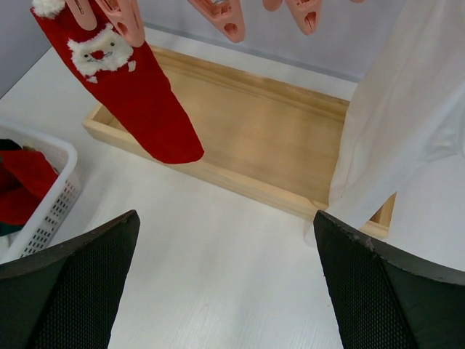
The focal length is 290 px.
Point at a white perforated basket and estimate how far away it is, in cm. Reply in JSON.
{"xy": [34, 236], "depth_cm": 43.0}
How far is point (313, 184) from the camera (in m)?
0.515
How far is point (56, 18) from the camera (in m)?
0.219
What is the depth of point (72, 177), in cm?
46.5
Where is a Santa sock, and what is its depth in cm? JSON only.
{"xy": [123, 75], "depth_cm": 26.8}
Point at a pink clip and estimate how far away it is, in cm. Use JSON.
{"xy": [223, 14], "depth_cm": 19.2}
